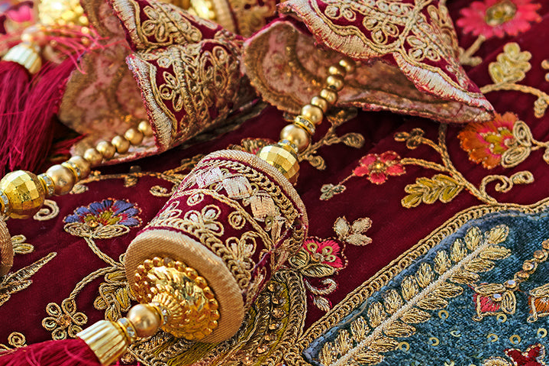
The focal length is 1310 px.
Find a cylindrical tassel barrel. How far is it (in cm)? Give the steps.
Position in the image: (224, 234)
Edges: (149, 300), (279, 174)
Size in pixels = √((279 − 149)² + (300 − 174)²) = 181 px
Real size ≈ 4.0 cm
Depth = focal length × real size ÷ size in pixels = 1310 × 4.0 ÷ 181 = 29.0 cm
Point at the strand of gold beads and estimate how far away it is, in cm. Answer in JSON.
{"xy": [63, 174], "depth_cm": 31.8}
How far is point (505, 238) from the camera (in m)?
0.319
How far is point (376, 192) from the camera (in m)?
0.331
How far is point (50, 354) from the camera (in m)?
0.285
